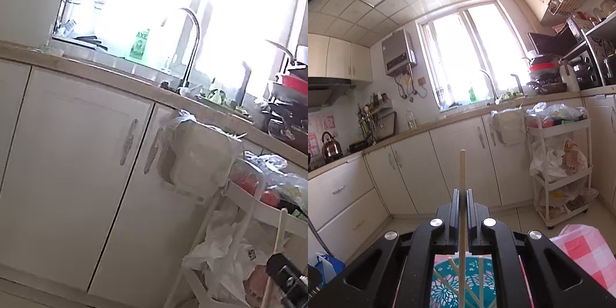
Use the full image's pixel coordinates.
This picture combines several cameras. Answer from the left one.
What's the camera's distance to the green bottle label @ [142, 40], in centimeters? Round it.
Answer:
157
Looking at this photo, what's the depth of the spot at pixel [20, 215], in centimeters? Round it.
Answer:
106
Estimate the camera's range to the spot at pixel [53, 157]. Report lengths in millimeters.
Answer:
1038
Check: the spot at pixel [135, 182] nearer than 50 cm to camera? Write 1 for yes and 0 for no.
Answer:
0
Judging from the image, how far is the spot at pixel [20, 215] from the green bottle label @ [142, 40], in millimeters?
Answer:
965
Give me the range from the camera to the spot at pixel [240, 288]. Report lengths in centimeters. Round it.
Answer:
90
